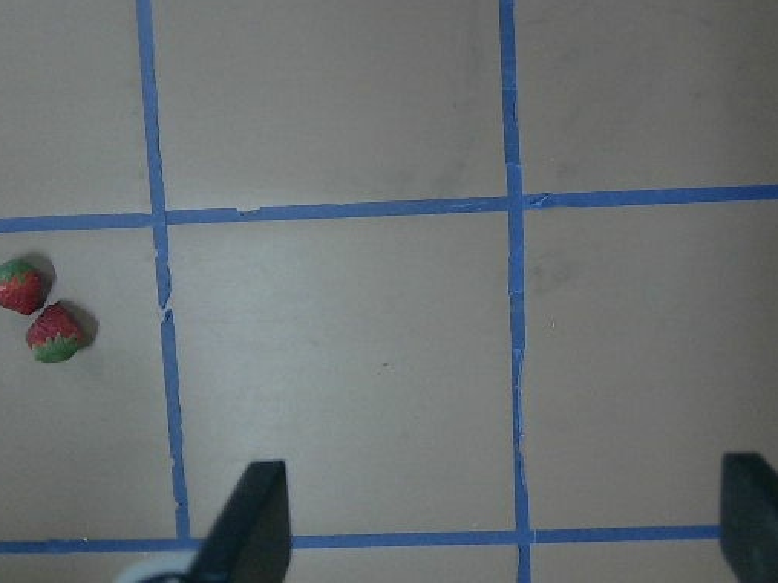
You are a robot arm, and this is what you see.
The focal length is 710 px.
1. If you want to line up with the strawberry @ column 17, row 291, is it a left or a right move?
left
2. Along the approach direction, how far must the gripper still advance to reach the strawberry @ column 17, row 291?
30.5cm
